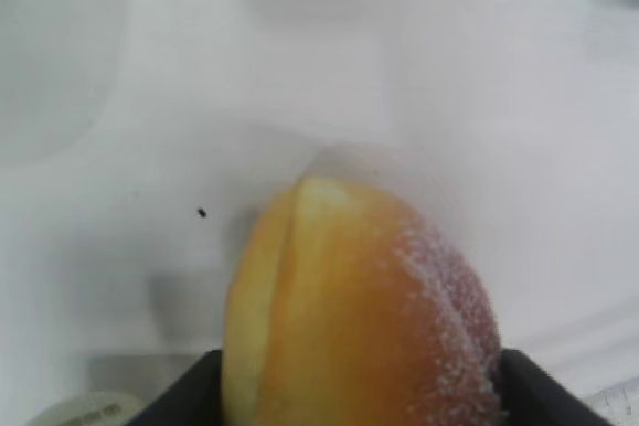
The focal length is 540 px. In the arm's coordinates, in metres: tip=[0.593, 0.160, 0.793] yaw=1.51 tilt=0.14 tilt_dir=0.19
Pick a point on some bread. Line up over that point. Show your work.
Bread: at (363, 375)
Going straight down, the gripper lands at: (360, 317)
Gap right in the picture ≈ -0.002 m
Gap up in the picture ≈ 0.028 m (measured in the arm's xy plane; from this camera angle, the point appears below the landing spot)
Picture right, in the arm's axes = (cos(yaw), sin(yaw)) = (cos(1.51), sin(1.51)) = (0.061, 0.998)
Picture up, in the arm's axes = (-sin(yaw), cos(yaw)) = (-0.998, 0.061)
Move = gap right · picture right + gap up · picture up = -0.002 · (0.061, 0.998) + 0.028 · (-0.998, 0.061) = (-0.028, 0.000) m
New position = tip + move = (0.593, 0.160) + (-0.028, 0.000) = (0.565, 0.160) m
Distance to move = √((-0.028)² + 0.000²) = 0.028 m
Already lined up (within 0.02 m)? 0.028 ≥ 0.02, so no
